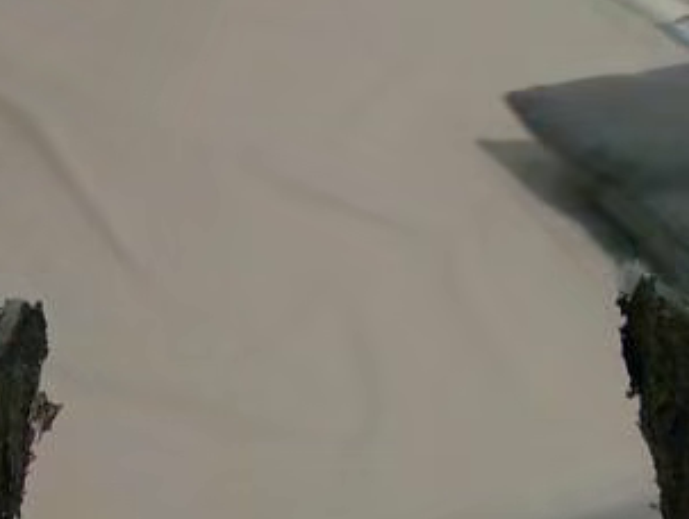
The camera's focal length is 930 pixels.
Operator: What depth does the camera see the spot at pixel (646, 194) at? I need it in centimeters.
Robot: Its depth is about 69.8 cm.
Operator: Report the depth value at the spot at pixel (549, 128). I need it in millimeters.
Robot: About 768 mm.
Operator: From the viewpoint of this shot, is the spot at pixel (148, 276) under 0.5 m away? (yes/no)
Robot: No.
